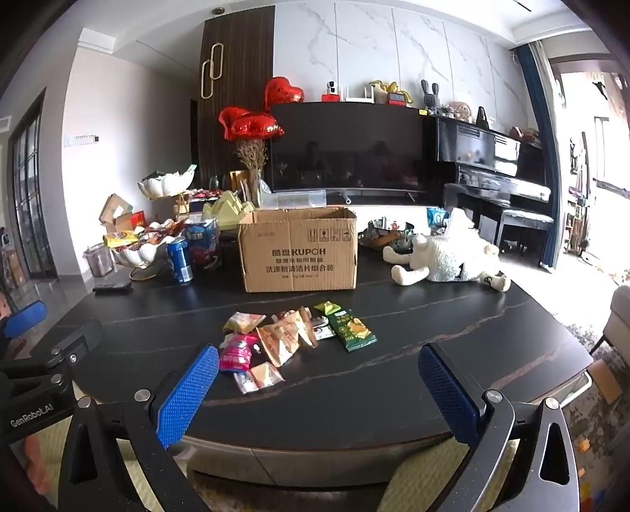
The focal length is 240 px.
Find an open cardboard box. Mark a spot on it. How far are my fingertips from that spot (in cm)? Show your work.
Where the fingertips would meet: at (320, 338), depth: about 12.9 cm
Open cardboard box: at (299, 252), depth: about 46.0 cm
Ahead = object depth - fingertip depth = 46.0 - 12.9 = 33.1 cm
Right of the fingertips: about -3.9 cm
Down from the fingertips: about -7.3 cm
Straight-line distance = sqrt(ahead^2 + right^2 + down^2) = sqrt(33.1^2 + (-3.9)^2 + (-7.3)^2) = 34.1 cm
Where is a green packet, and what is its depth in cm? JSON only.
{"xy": [352, 330], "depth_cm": 37.4}
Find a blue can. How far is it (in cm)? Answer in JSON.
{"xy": [179, 262], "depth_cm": 50.9}
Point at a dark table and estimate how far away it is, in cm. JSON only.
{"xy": [453, 335], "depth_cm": 35.7}
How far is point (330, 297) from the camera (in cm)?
48.5
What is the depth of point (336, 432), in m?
0.225
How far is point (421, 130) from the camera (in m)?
1.558
